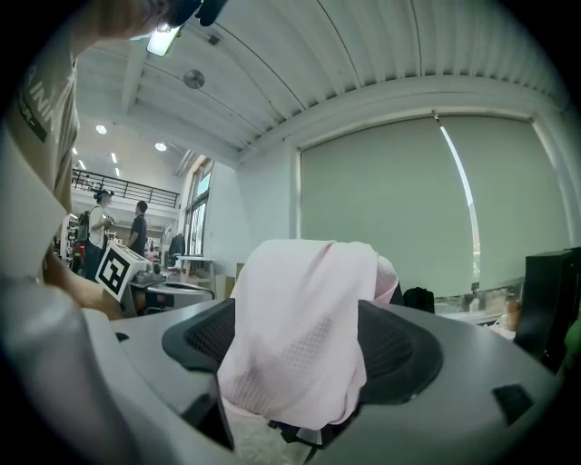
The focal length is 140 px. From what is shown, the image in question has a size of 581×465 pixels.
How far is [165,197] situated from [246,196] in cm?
629.9

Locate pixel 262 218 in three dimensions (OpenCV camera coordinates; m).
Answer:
(-0.381, -0.186, 1.740)

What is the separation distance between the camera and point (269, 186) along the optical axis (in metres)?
1.746

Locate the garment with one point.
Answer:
(304, 309)

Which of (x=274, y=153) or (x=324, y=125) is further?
(x=274, y=153)

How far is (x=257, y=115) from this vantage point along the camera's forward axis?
1.486 metres

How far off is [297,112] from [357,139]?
2.817ft

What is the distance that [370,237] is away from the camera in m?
1.194

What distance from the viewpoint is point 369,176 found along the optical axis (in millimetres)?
1230

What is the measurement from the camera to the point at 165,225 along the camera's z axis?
17.794 ft

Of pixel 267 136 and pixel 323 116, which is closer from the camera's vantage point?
pixel 323 116

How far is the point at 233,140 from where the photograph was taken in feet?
6.333

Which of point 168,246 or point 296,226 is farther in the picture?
point 168,246

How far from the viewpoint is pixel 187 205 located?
5.205m

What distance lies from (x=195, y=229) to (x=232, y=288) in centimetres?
334.4

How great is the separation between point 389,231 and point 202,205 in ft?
15.936

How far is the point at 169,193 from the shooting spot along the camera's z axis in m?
5.220

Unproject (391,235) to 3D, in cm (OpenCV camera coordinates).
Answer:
(89.6, 2.5, 108.4)
